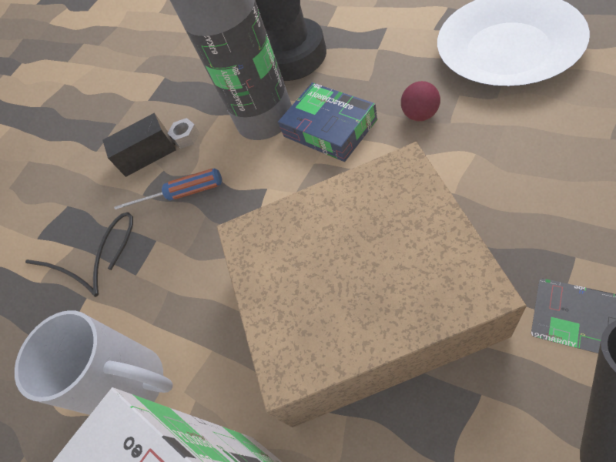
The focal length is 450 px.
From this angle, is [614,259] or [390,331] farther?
[614,259]

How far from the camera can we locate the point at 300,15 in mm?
556

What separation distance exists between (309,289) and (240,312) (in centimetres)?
5.8

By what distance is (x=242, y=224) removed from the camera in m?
0.407

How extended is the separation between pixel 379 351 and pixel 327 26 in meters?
0.492

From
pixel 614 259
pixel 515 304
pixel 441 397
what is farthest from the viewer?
pixel 614 259

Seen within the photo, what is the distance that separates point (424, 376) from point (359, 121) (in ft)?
0.901

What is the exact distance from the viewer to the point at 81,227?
553mm

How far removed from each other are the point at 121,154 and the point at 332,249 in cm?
32.4

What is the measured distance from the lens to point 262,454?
1.091 feet

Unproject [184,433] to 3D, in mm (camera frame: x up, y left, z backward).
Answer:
(-102, 62, -228)

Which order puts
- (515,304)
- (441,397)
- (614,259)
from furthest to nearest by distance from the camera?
(614,259)
(441,397)
(515,304)

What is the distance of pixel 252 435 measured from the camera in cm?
38.5

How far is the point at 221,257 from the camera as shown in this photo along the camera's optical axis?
0.484 metres

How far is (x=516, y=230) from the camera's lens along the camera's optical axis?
16.66 inches

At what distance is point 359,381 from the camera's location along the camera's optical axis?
13.04 inches

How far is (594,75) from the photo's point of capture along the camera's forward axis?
0.492 meters

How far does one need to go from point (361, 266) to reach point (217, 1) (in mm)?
269

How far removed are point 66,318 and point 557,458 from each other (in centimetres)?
39.3

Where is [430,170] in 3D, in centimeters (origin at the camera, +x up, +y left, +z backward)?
(5.2, -10.5, -39.0)

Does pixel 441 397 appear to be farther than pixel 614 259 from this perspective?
No

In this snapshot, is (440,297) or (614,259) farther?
(614,259)

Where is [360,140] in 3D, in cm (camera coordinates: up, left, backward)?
(10.4, -6.0, -51.8)
